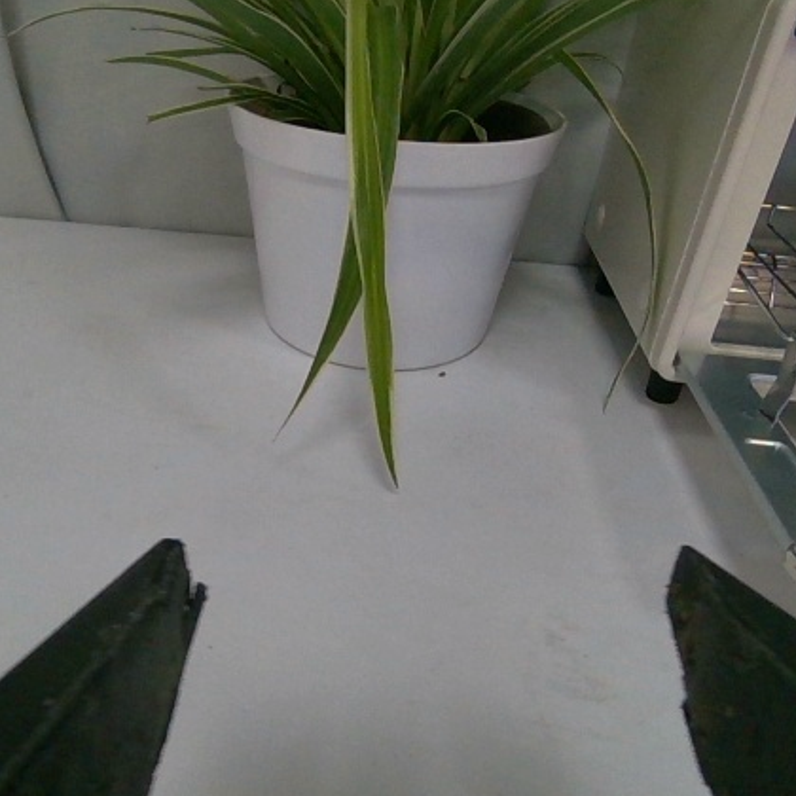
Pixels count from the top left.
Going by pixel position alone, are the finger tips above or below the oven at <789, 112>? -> below
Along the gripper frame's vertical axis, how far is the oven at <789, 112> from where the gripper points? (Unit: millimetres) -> up: 28 mm
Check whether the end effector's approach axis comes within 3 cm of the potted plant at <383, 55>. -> no
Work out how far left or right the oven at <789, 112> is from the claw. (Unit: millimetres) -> right: 172 mm
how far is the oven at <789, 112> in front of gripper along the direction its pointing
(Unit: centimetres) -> 25.3 cm
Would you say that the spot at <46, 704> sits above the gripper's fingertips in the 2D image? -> no
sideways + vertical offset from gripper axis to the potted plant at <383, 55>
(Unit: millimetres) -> right: 6 mm and up: 48 mm
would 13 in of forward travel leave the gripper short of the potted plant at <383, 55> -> no
